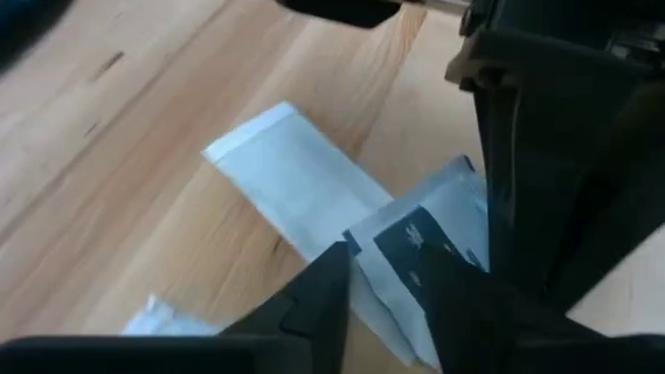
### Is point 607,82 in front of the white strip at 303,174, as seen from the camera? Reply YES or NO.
YES.

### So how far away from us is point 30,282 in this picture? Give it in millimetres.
92 mm.

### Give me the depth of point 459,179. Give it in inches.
4.7 in.

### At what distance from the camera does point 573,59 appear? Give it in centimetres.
6.8 cm.

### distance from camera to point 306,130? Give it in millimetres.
122 mm.

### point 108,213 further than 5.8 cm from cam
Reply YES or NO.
YES.

